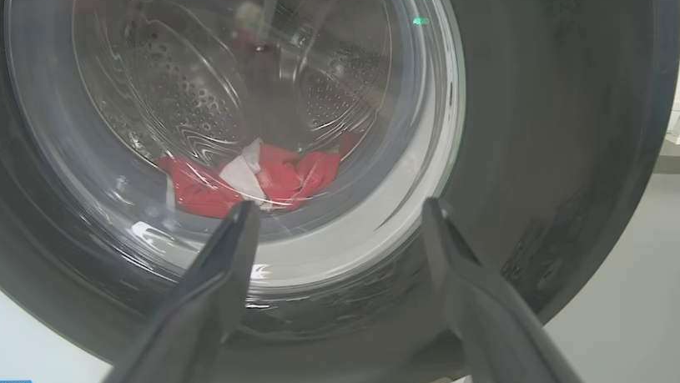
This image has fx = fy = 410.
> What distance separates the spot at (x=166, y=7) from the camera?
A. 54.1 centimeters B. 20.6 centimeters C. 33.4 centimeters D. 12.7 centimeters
C
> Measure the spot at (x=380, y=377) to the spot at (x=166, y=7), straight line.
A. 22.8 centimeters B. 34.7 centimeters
B
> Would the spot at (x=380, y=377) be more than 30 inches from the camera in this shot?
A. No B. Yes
A
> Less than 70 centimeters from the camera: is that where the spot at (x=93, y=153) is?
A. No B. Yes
B
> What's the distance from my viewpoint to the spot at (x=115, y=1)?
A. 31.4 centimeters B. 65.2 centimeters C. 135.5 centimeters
A
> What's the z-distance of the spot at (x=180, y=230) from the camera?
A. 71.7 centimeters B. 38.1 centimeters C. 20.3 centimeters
B
